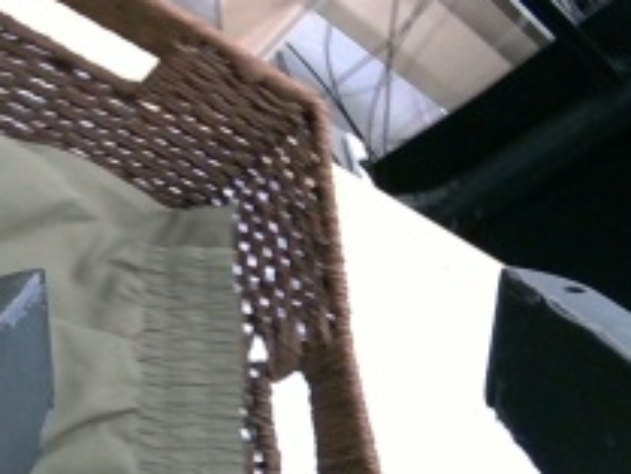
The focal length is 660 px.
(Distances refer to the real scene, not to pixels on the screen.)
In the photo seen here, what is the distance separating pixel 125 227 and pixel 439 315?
35.9 centimetres

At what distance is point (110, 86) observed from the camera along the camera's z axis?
33.2cm

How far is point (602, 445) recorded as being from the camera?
81mm

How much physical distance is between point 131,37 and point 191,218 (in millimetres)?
100

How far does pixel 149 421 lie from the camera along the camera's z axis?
27.3 centimetres

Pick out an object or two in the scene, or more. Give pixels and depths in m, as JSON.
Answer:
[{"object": "wicker basket", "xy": [291, 203], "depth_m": 0.345}]

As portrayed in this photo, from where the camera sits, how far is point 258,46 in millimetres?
1927

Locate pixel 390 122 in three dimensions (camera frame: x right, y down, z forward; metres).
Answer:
(0.242, -0.382, 2.267)

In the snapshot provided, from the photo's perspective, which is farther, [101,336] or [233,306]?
[233,306]

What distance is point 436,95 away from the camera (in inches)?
81.87

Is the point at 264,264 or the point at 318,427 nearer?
the point at 318,427

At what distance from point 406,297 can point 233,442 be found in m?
0.327

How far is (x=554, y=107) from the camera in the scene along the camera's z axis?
5.262 feet

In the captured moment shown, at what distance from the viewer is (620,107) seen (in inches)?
59.23

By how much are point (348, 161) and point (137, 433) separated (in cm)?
201.4

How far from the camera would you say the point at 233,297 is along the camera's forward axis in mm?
333

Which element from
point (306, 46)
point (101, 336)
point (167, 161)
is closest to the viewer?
point (101, 336)

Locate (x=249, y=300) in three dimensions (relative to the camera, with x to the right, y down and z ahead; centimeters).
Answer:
(-3.5, 3.3, 33.5)
